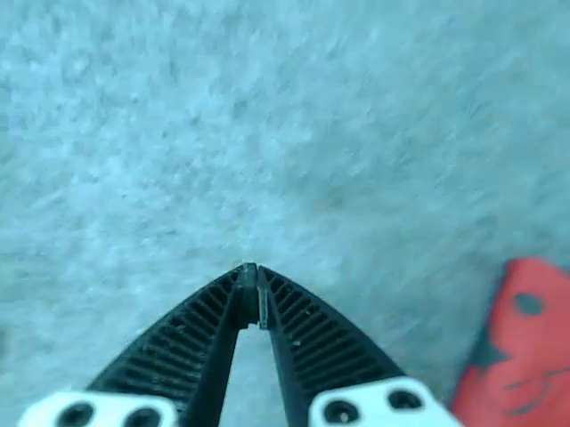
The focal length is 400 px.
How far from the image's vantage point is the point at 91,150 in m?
0.144

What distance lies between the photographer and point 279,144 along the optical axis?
0.146 m

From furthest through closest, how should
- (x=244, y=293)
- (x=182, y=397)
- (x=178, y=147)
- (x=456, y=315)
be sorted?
(x=456, y=315), (x=178, y=147), (x=244, y=293), (x=182, y=397)

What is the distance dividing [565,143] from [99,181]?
0.172 metres

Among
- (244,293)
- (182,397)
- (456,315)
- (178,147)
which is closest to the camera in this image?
(182,397)

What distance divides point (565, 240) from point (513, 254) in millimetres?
22

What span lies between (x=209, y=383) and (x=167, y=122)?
0.091m

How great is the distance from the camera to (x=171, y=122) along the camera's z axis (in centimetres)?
14.2

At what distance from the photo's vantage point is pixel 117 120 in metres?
0.141

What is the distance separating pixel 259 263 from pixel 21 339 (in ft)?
0.330

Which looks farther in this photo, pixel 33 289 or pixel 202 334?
pixel 33 289

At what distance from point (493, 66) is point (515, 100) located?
0.049ft

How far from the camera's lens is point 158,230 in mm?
152

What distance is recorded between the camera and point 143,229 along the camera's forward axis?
15.2 cm

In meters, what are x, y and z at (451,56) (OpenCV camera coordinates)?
(0.061, -0.053, 0.141)

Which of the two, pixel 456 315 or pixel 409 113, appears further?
pixel 456 315

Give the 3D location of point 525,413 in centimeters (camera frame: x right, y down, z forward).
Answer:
(9.7, 7.9, 15.7)

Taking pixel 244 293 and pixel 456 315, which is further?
pixel 456 315

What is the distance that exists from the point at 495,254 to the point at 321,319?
97 millimetres

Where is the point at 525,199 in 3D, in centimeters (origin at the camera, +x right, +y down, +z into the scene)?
(9.6, -0.4, 15.6)

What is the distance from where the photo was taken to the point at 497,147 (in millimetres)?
150

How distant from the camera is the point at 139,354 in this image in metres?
0.088

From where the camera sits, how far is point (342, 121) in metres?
0.145
